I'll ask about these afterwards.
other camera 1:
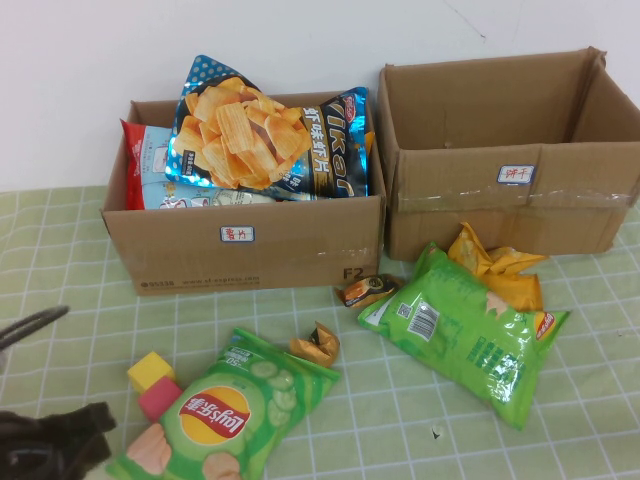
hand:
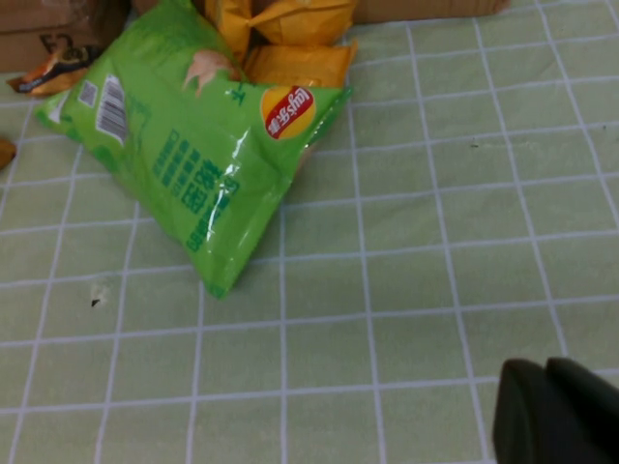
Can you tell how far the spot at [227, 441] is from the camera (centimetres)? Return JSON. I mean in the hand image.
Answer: {"estimate_cm": 30}
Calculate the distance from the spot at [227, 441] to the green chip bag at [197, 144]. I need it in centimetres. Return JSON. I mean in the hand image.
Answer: {"estimate_cm": 16}
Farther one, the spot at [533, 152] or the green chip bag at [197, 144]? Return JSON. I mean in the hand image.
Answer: {"estimate": "spot at [533, 152]"}
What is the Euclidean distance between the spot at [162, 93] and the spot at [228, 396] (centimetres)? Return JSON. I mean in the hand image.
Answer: {"estimate_cm": 18}
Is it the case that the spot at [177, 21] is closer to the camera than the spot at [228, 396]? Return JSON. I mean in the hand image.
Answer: {"estimate": false}
